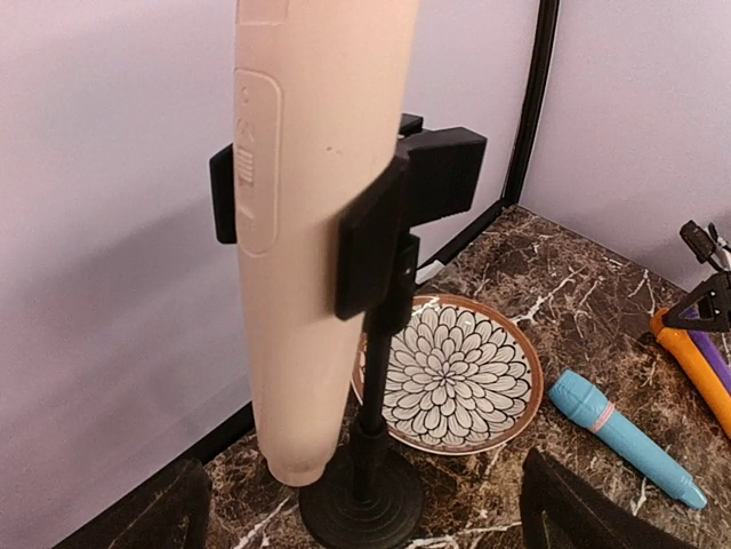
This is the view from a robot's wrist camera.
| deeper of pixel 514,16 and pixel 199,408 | pixel 514,16 |
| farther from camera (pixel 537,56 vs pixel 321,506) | pixel 537,56 |
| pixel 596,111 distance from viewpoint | 0.582 meters |
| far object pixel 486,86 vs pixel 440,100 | pixel 486,86 |
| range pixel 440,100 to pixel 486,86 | 0.134 meters |
